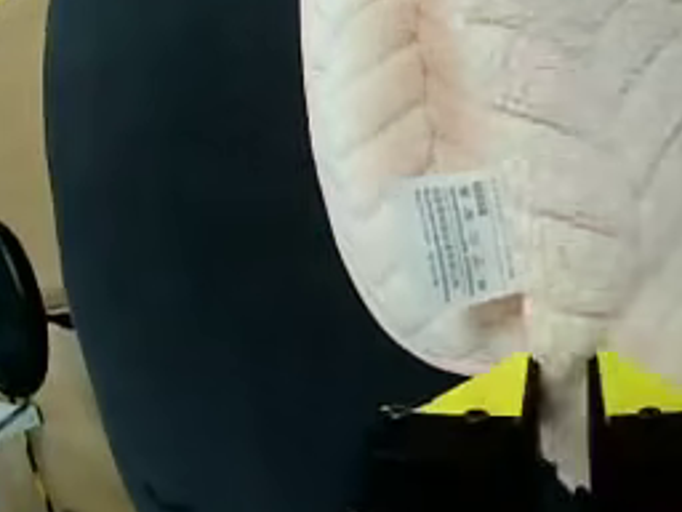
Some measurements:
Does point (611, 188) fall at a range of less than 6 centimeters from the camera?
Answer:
no
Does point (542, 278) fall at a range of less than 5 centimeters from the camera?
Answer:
no
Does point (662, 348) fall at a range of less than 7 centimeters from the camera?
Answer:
no
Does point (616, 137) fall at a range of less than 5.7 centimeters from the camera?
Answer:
no
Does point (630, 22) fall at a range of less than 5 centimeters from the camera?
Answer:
no
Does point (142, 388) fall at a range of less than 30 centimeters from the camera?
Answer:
yes
